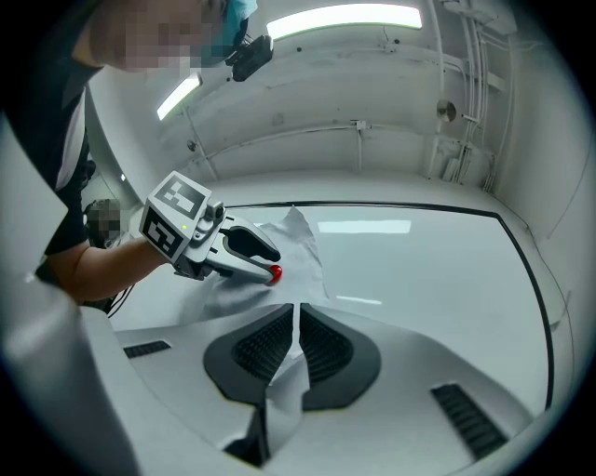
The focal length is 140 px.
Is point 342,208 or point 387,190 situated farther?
point 387,190

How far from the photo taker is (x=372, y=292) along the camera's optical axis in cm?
17.5

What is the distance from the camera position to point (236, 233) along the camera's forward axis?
0.223m

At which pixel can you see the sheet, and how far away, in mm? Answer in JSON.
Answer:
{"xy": [303, 244], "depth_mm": 263}

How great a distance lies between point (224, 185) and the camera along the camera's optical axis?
1921mm

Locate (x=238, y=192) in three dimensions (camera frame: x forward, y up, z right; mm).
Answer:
(1585, 527, -724)

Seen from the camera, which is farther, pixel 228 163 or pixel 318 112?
pixel 228 163

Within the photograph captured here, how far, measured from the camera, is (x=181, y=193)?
0.467 feet

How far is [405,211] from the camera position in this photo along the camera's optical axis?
10.44 inches

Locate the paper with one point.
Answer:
[285,391]

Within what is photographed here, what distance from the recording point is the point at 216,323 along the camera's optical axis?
64 millimetres

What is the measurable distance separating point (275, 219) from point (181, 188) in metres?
0.228

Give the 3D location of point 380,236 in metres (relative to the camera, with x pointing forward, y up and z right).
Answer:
(0.238, 0.000, 0.149)

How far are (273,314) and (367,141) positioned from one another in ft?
5.494

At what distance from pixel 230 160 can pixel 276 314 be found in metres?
2.356

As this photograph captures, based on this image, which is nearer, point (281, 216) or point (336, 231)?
point (336, 231)

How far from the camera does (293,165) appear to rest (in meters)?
1.662

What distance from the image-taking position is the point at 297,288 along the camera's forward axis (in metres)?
0.204

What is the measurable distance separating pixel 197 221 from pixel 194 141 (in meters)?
2.669
